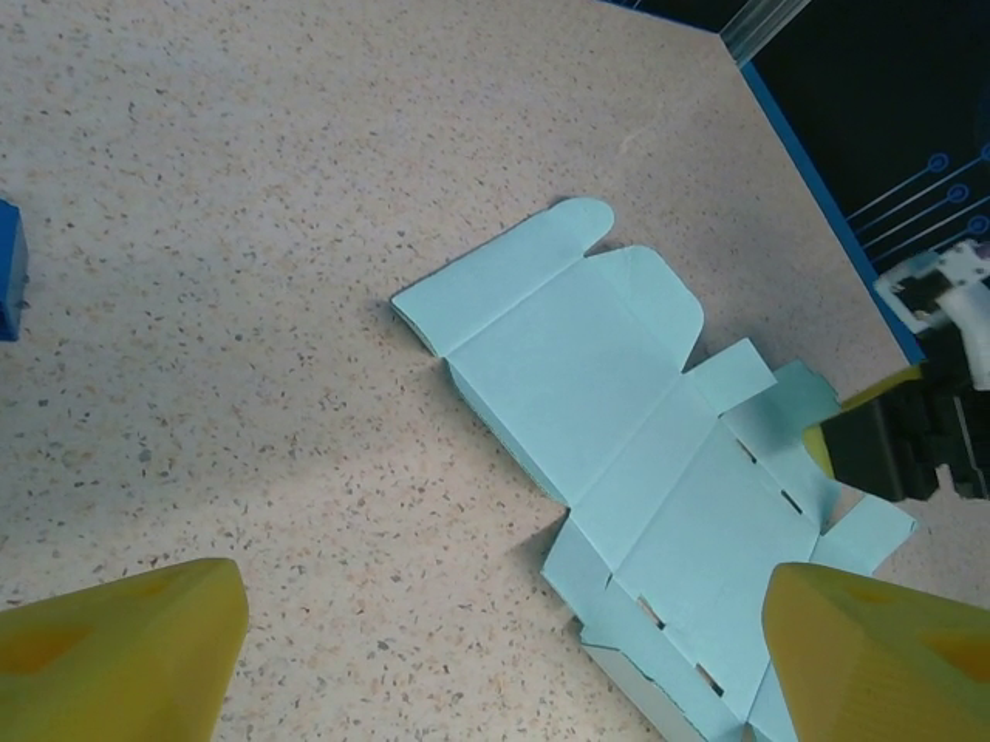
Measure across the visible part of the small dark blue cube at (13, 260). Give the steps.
Real size: about 4.7 cm
Endpoints: (13, 207), (13, 340)
Size in pixels = 340 - 207 = 133 px
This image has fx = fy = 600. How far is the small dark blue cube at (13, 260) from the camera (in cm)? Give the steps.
Distance from the camera = focal length * real size / size in pixels = 600 * 4.7 / 133 = 21.2 cm
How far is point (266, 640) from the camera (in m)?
0.22
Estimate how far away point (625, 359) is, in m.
0.38
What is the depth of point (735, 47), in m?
0.70
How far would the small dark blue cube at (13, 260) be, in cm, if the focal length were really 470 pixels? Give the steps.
Distance from the camera = focal length * real size / size in pixels = 470 * 4.7 / 133 = 16.6 cm
